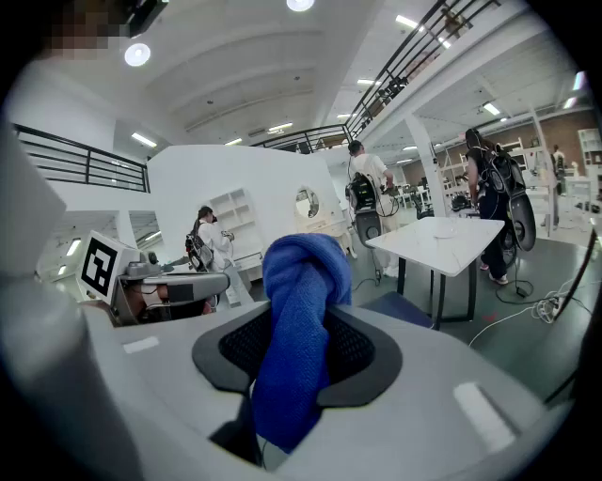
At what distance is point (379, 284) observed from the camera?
1.60 meters

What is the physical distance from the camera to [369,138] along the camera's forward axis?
325.8cm

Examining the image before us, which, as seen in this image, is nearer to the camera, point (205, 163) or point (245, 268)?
point (245, 268)

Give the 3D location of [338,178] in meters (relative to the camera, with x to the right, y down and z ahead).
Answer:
(1.481, -2.285, 5.255)

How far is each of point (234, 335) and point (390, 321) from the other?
0.09 m

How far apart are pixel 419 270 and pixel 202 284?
225.7 cm

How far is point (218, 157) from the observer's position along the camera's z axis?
2.42 m

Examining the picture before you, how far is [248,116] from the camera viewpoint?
4873 mm

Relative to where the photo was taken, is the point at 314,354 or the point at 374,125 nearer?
the point at 314,354

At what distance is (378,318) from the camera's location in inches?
2.68

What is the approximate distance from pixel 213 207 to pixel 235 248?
0.89 meters

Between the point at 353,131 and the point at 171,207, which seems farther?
the point at 353,131

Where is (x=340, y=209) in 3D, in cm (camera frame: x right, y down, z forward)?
(82.7, -53.6, 281.1)

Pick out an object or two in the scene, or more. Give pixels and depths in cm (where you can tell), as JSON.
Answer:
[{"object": "cloth", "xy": [300, 329], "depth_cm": 7.3}, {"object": "white table", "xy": [451, 240]}]

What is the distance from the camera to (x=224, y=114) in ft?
13.76

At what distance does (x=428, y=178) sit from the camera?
2098 mm

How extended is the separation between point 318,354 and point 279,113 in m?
7.61

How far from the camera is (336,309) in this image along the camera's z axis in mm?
85
